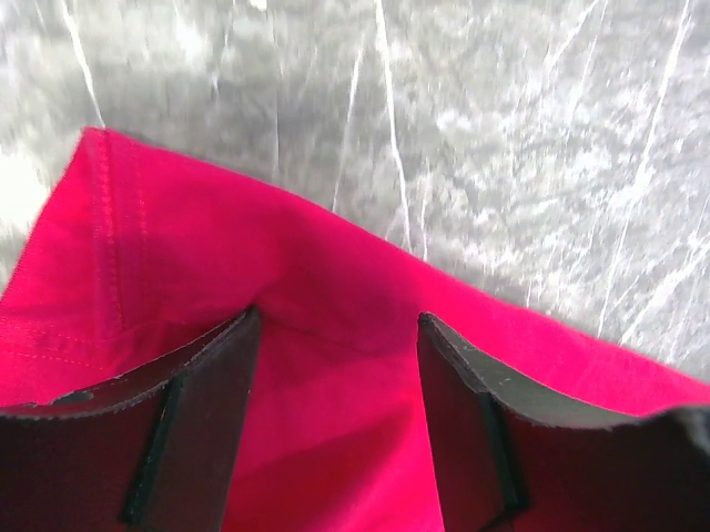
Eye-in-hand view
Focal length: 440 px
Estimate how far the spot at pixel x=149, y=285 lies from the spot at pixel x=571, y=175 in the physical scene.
roughly 209 mm
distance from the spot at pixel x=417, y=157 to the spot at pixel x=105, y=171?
roughly 112 mm
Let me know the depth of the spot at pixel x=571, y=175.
roughly 228 mm
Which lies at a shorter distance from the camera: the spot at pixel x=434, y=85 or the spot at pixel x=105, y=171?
the spot at pixel x=105, y=171
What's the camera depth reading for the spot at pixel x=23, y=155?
roughly 115 mm
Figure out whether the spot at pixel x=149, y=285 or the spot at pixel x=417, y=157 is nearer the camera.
the spot at pixel x=149, y=285
